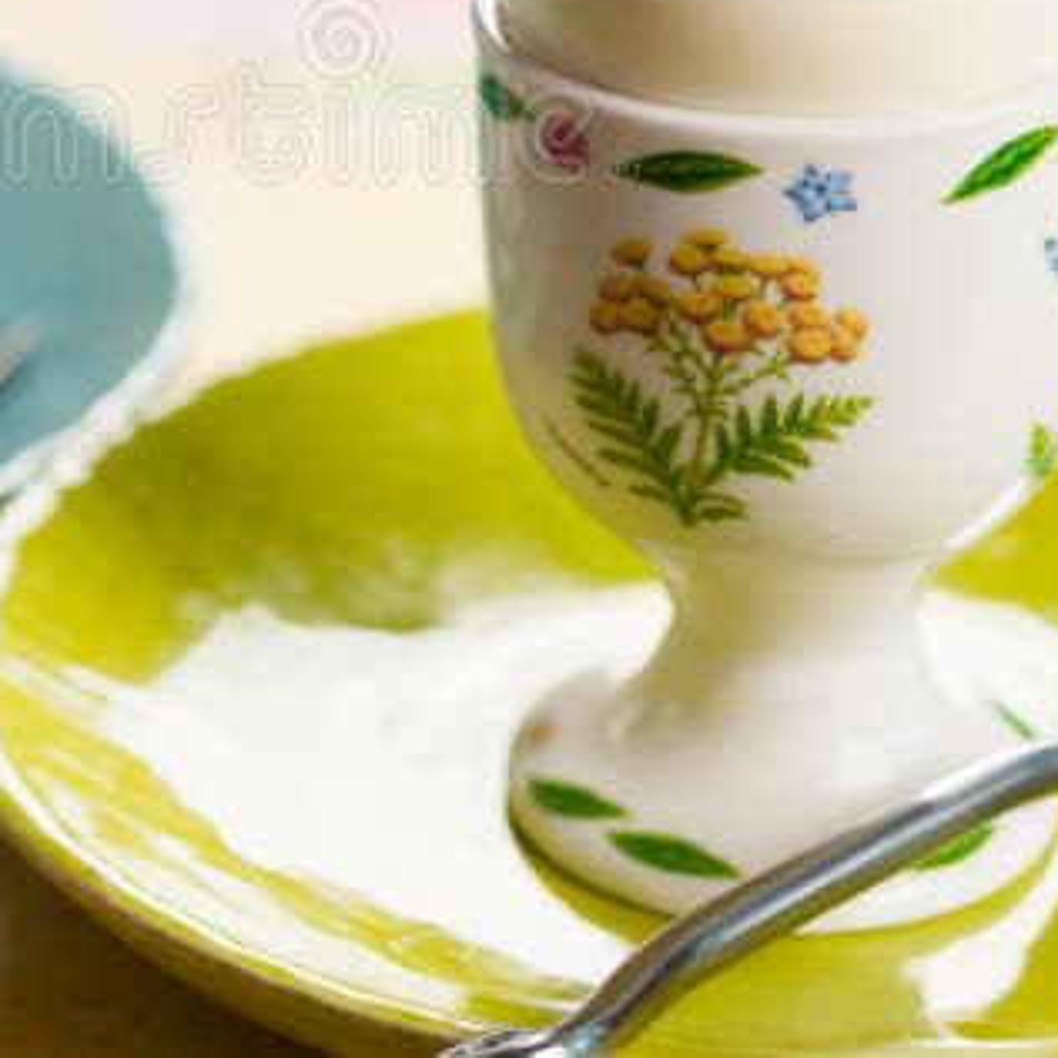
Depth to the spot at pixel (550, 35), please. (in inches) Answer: 17.7 inches.
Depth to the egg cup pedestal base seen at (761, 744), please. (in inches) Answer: 18.7 inches.
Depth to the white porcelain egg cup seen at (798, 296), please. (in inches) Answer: 17.6 inches.
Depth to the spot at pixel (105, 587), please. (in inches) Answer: 19.8 inches.
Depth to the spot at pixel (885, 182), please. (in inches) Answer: 17.4 inches.
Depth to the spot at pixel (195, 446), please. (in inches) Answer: 20.6 inches.
